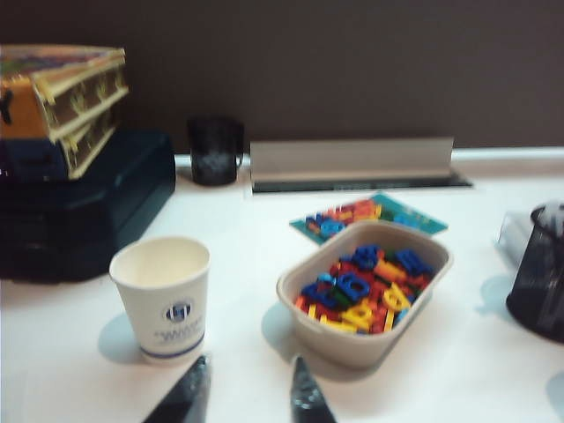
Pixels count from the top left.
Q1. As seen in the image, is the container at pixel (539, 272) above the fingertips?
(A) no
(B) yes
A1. (B)

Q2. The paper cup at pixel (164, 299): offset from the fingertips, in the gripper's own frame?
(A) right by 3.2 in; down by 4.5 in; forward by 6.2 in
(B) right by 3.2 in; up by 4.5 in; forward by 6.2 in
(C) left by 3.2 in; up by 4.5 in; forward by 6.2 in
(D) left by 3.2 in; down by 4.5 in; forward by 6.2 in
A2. (D)

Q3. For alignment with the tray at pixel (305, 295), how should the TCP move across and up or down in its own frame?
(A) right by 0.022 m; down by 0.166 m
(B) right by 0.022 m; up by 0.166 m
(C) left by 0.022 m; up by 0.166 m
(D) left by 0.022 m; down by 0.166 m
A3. (A)

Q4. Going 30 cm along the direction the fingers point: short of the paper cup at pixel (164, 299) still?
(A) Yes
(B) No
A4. (B)

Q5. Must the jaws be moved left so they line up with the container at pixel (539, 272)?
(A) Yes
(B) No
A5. (B)

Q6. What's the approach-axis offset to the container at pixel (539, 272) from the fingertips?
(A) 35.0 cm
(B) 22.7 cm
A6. (B)

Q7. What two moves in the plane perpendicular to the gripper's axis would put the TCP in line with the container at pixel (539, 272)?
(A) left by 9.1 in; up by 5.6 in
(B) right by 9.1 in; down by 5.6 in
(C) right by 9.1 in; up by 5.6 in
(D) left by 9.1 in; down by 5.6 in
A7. (B)

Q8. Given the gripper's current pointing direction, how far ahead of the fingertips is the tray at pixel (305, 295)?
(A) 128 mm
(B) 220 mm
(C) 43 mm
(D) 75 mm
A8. (B)

